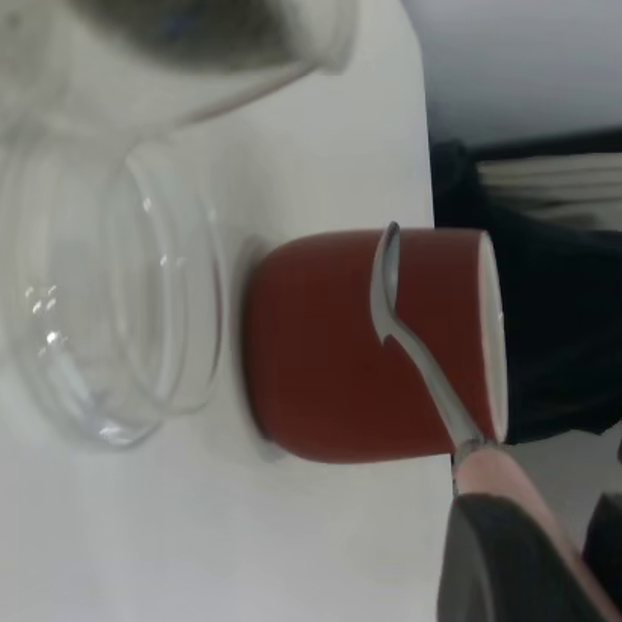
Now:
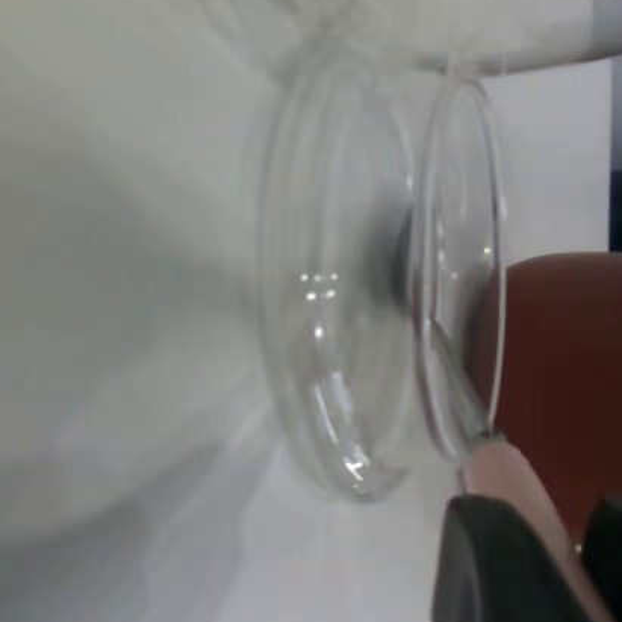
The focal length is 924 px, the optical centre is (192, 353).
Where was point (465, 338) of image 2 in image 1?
[236, 322]
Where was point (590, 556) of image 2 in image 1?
on the gripper
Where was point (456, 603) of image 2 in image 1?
on the gripper
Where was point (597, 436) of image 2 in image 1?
[340, 386]
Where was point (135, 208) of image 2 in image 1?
out of view
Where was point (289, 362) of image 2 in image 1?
[47, 359]
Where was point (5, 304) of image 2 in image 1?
out of view
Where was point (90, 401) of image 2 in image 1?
out of view
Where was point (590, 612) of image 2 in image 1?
on the gripper
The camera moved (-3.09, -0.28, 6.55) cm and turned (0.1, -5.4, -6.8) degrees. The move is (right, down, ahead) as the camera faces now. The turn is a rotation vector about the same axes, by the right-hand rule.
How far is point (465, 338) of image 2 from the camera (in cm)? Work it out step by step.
In image 1: (236, 322)
Lens distortion: small
With the camera's turn undone = (236, 322) rotated by (-0.1, 5.4, 6.8) degrees = (327, 334)
Shift in x = 327 − 465 = -138 px
Pixels from centre = 327 − 192 = 135 px
Depth = (focal length × move right − pixels from centre × move ahead) ÷ shift = (924 × (-3.09) − 135 × 6.55) ÷ (-138) = (-2855.16 − 884.25) ÷ (-138) = -3739.41 ÷ (-138) = 27.1 cm
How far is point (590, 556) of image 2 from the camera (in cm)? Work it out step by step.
In image 1: it moves with the camera, so can't triangulate
Estimated depth ≈ 11.2 cm
